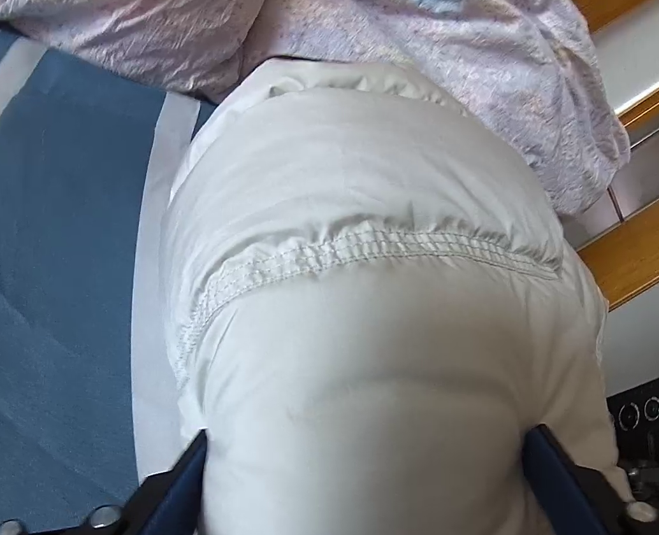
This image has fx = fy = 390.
Judging by eye, the spot at pixel (403, 216) is 4.2 inches from the camera.
The spot at pixel (224, 408) appears at a camera distance of 3.7 inches.
The spot at pixel (263, 521) appears at a camera distance of 2.9 inches.
The depth of the spot at pixel (267, 127) exceeds that of the spot at pixel (320, 311) by 1.6 inches.
